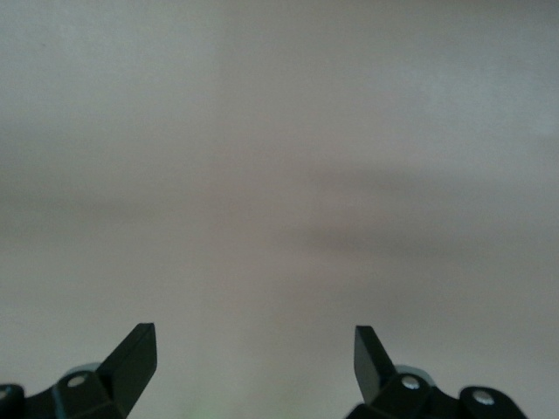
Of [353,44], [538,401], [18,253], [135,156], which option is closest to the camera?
[353,44]

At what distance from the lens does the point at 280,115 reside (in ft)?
1.51

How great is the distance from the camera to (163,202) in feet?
1.61

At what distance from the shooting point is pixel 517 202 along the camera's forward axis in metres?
0.52

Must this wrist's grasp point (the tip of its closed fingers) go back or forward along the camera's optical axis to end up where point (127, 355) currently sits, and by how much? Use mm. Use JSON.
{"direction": "back", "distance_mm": 43}

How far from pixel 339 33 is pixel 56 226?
1.580 feet

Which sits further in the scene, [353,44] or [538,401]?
[538,401]

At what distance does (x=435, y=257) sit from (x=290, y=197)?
25.8 centimetres

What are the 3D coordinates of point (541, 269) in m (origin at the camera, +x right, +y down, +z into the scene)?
(0.437, 0.099, 0.564)

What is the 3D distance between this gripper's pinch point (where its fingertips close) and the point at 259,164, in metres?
0.34

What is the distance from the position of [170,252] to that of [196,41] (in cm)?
30.0

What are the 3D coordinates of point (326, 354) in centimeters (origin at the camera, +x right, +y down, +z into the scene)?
(7.8, 25.3, 59.2)

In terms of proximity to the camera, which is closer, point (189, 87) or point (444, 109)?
point (189, 87)

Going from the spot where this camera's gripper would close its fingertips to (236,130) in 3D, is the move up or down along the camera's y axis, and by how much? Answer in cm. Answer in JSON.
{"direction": "up", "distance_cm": 17.0}

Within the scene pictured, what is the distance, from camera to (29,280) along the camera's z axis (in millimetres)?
517

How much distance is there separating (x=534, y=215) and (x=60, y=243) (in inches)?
28.94

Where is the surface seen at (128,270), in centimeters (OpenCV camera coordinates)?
(-23.7, 9.2, 52.1)

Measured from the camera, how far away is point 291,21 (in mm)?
426

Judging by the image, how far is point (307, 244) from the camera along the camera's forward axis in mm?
525

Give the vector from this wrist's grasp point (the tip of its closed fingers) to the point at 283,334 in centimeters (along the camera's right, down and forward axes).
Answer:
(1.4, 15.1, 41.0)

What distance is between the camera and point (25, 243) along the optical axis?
0.50 m

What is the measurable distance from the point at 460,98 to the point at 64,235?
23.86 inches

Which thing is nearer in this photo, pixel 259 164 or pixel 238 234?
pixel 259 164

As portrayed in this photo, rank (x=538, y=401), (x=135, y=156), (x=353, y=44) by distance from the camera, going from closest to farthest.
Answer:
(x=353, y=44), (x=135, y=156), (x=538, y=401)

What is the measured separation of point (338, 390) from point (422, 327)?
0.632 feet

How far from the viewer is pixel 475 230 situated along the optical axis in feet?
1.75

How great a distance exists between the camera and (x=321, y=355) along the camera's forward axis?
59.2cm
